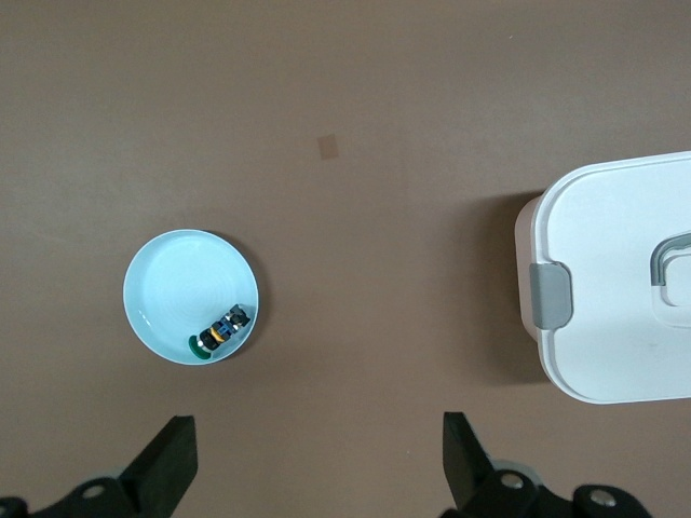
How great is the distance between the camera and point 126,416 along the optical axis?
60.3cm

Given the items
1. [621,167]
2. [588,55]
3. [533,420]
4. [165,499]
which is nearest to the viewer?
[165,499]

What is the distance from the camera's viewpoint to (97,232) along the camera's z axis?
0.574 m

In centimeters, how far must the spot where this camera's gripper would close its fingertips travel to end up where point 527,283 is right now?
34.7

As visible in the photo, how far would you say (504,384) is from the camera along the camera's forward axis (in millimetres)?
566

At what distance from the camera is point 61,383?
0.603 meters

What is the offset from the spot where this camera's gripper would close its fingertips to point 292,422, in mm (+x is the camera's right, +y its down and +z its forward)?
(-70, 162, 426)

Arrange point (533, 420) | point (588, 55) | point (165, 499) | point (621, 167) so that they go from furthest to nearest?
1. point (533, 420)
2. point (588, 55)
3. point (621, 167)
4. point (165, 499)

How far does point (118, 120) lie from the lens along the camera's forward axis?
1.816 ft

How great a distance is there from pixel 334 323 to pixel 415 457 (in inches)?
8.77

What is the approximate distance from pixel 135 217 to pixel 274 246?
19.6 cm

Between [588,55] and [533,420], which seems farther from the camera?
[533,420]

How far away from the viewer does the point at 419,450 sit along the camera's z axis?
58.4 centimetres

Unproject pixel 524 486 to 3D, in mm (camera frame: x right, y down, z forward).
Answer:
(43, 54, 101)

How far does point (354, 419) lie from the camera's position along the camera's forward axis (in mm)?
584

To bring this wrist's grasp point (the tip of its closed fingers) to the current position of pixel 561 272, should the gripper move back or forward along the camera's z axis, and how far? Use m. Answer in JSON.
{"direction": "forward", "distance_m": 0.238}

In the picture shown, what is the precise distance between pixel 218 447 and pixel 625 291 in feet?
1.811

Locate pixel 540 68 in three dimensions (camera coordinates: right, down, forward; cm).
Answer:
(23.9, -24.3, 51.7)

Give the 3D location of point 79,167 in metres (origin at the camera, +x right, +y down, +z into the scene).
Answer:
(-0.367, -0.131, 0.564)

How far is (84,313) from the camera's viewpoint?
0.589 m

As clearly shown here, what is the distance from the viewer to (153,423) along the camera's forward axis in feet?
1.977

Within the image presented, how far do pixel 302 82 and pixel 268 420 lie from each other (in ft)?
1.515

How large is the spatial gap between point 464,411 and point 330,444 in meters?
0.193

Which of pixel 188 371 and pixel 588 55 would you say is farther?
pixel 188 371

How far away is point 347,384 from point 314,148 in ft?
1.057

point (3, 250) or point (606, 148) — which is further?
point (3, 250)

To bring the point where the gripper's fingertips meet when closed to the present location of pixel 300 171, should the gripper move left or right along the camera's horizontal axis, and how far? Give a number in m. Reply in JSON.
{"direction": "left", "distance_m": 0.053}
